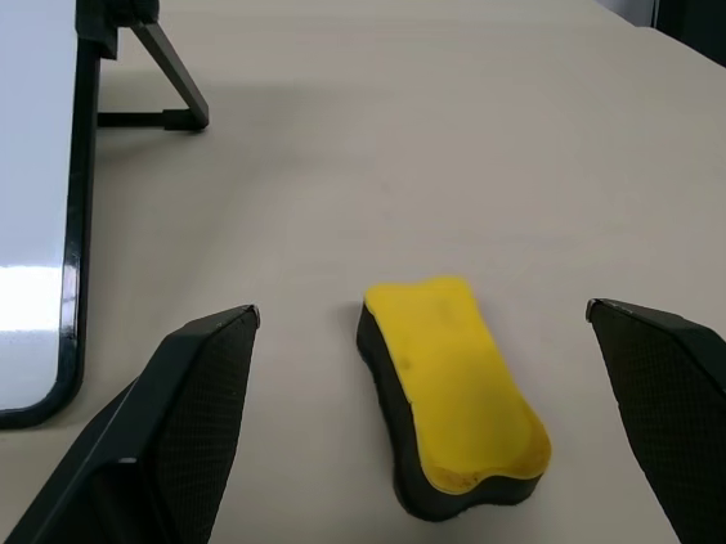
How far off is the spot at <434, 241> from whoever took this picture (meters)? 0.196 m
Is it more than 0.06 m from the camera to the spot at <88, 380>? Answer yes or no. yes
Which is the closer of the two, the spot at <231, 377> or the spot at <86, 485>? the spot at <86, 485>
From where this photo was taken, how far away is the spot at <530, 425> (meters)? 0.120 m
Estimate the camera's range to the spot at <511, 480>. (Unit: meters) 0.111 m
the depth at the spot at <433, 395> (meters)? 0.124 m
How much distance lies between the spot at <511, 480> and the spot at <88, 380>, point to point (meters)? 0.114 m
